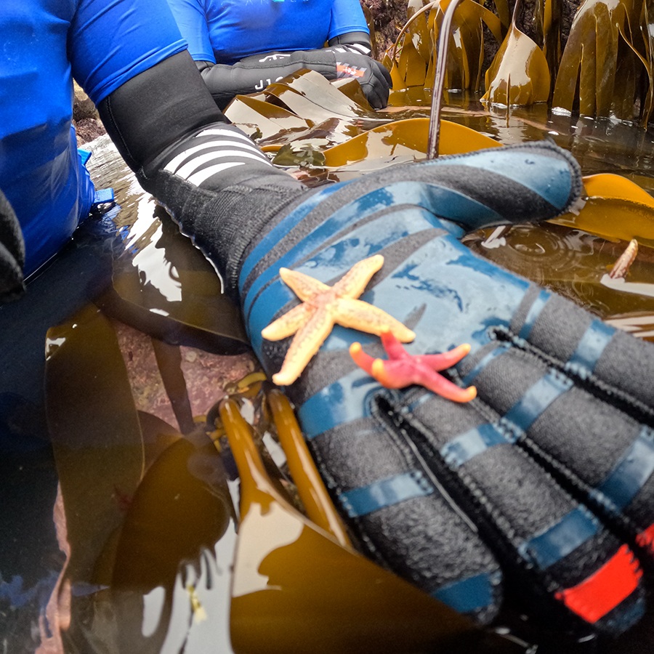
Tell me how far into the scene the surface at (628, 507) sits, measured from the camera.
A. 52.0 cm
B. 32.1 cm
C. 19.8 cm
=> C
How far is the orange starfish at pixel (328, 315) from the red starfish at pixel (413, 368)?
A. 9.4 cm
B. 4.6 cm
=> B
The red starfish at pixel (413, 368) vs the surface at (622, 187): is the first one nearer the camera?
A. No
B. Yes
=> B
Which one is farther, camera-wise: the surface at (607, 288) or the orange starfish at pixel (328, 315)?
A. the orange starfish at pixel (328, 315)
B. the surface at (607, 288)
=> B
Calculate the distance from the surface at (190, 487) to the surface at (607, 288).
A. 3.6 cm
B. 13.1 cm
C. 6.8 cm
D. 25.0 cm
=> D
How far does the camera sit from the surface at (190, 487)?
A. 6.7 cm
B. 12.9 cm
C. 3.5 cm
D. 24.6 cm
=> D
